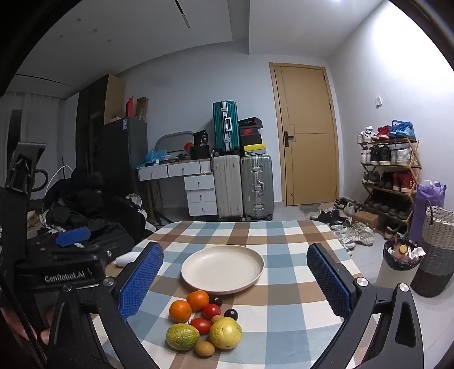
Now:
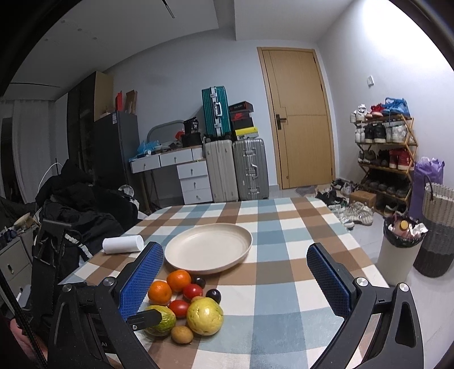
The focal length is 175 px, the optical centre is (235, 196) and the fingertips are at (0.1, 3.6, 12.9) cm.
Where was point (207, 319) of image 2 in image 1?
[230, 336]
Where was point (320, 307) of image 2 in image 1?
[324, 326]
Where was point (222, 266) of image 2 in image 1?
[238, 288]
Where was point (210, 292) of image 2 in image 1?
[228, 311]
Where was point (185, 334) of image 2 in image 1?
[208, 348]
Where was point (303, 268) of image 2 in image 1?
[309, 291]
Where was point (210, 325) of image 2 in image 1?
[232, 341]
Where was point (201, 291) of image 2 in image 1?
[220, 310]
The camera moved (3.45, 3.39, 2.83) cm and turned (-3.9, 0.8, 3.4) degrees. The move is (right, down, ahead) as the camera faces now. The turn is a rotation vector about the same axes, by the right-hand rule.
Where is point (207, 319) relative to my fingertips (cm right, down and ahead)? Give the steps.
Same point in image 1: (230, 336)
Lens distortion: too large to triangulate
Depth ≈ 16.6 cm
Right of the camera ≈ -3.3 cm
Down from the camera ≈ 14.4 cm
Offset = (right, down, depth) - fingertips = (-3.3, 14.4, 16.6) - (0.1, 3.6, 12.9) = (-3.4, 10.8, 3.7) cm
Would closing now pinch that exact spot? no
